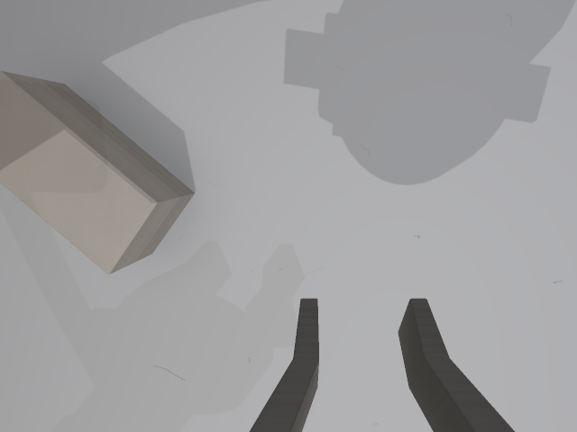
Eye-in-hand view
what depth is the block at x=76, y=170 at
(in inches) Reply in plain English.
The block at x=76, y=170 is at a depth of 7.7 inches.
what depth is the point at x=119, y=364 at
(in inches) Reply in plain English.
Measured from the camera, the point at x=119, y=364 is 10.6 inches away.
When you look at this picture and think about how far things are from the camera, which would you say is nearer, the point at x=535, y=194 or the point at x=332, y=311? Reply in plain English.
The nearer to the camera, of the point at x=535, y=194 and the point at x=332, y=311, is the point at x=535, y=194.
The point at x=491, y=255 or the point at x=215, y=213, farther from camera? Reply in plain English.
Measured from the camera, the farther of the point at x=491, y=255 and the point at x=215, y=213 is the point at x=215, y=213.
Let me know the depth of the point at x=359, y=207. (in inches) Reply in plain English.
Measured from the camera, the point at x=359, y=207 is 8.2 inches away.
